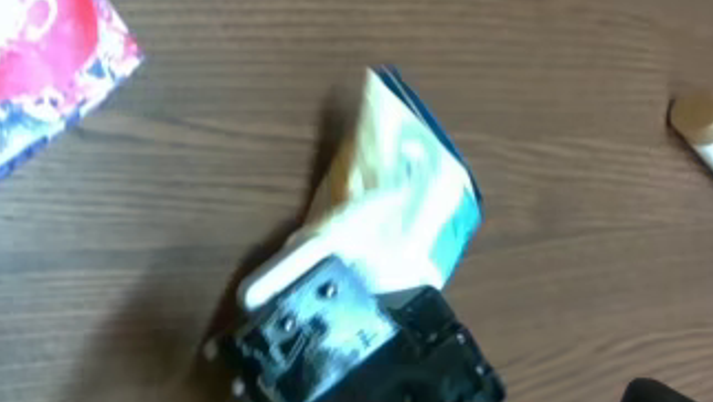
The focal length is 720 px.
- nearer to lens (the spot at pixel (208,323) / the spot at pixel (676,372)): spot at pixel (208,323)
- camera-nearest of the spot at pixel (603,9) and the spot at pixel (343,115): spot at pixel (343,115)
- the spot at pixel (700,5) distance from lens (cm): 78.9
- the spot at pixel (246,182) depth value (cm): 41.8
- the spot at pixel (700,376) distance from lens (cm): 71.0
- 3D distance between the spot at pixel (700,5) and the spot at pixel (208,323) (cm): 64.0
